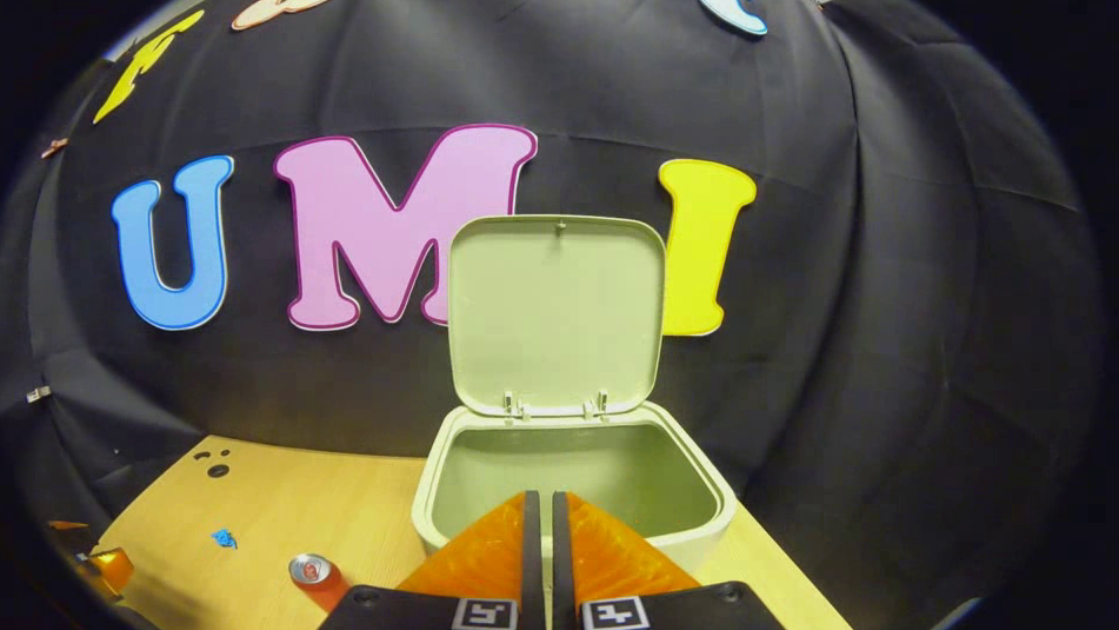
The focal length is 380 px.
Input: Reading this photo right to left, which comes first, the bin lid at (554, 276) or the small red pop can at (319, 579)?
Options: the small red pop can | the bin lid
Output: the bin lid
Input: Measuring x from the photo's centre, increasing to the left, is the small red pop can at (319, 579)'s horizontal error positive or negative?
Options: negative | positive
Output: positive
Input: Scanning the photo bottom row first and moving up, which gets encountered earlier, the small red pop can at (319, 579) or the bin lid at (554, 276)?
Options: the bin lid | the small red pop can
Output: the small red pop can
